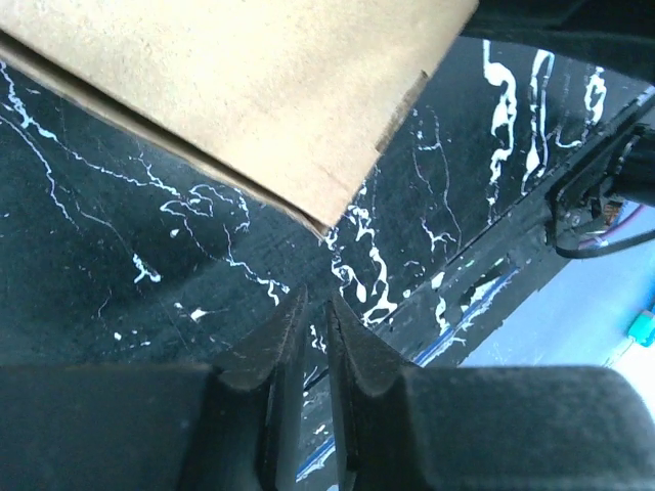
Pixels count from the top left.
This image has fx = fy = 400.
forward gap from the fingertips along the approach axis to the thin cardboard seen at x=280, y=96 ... 1.9 cm.
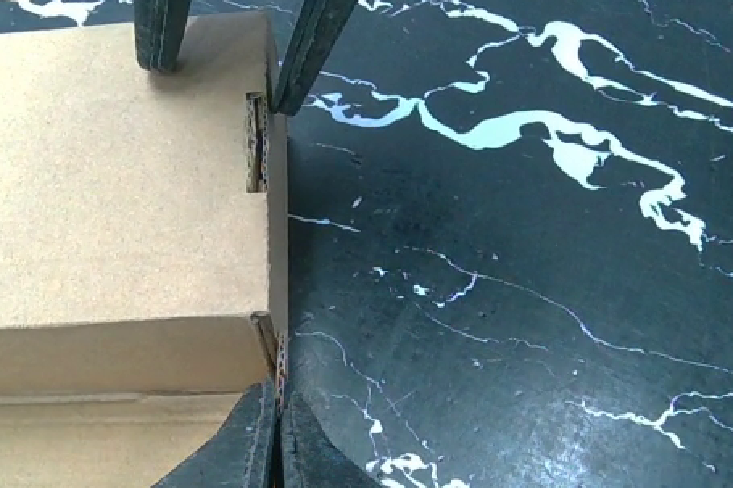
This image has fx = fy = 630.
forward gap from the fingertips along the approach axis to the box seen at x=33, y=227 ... 3.2 cm.
